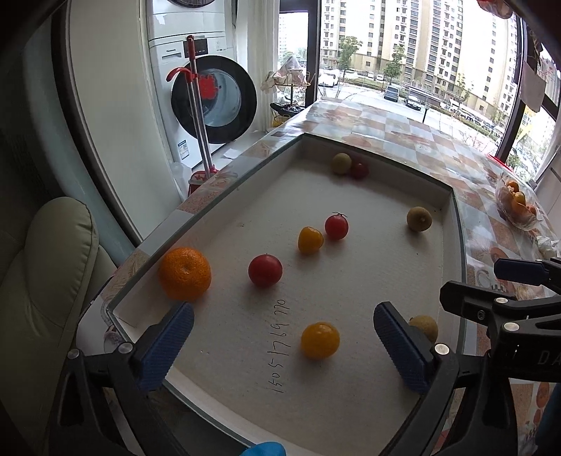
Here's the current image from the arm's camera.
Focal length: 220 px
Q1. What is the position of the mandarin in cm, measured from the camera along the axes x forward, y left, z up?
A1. (12.7, 6.2, -1.9)

